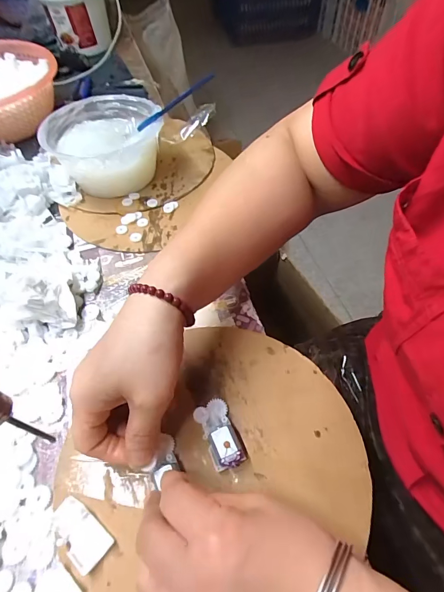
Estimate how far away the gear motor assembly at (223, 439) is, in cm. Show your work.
Edge pixels: (208, 401), (236, 467)
True span ≈ 5.5 cm
Apparent span = √((236 - 208)² + (467 - 401)²) = 72 px
Focal length ≈ 350 px
Depth = focal length · true span / apparent span = 350 · 5.5 / 72 = 26.7 cm
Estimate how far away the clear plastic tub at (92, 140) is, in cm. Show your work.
Edge pixels: (37, 141), (158, 141)
True span ≈ 15.4 cm
Apparent span = 158 - 37 = 121 px
Depth = focal length · true span / apparent span = 350 · 15.4 / 121 = 44.5 cm
